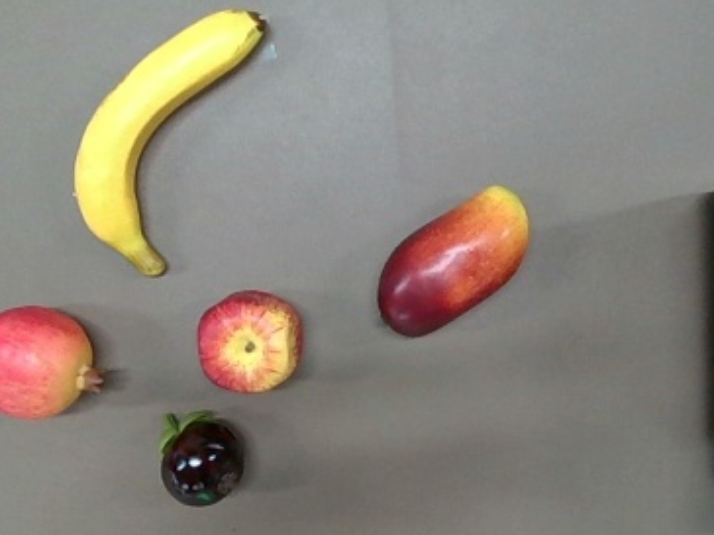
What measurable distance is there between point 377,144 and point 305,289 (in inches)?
4.50

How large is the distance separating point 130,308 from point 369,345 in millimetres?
176

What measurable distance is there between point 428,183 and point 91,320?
10.34 inches

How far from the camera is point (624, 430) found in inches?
22.24

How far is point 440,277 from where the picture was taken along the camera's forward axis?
49.7 centimetres

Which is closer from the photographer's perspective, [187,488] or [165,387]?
[187,488]

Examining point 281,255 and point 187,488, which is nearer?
point 187,488

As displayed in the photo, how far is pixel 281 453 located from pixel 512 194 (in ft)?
0.834

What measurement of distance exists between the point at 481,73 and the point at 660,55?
124 millimetres

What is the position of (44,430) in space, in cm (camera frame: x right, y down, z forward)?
(-23.4, 12.2, 55.9)

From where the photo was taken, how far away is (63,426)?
22.02 inches

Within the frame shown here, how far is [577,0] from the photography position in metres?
0.534

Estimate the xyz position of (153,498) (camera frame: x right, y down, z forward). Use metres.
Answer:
(-0.155, 0.177, 0.566)

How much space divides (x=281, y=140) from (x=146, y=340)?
0.572 ft

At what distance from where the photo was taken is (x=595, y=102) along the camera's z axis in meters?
0.541

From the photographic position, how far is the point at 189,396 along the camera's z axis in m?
0.558

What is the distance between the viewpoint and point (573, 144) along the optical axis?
54.4 centimetres

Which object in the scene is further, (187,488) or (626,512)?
(626,512)

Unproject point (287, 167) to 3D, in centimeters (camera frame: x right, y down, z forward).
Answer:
(-4.9, -6.9, 54.3)

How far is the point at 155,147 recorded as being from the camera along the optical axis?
21.27 inches

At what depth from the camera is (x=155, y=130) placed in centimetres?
53.8
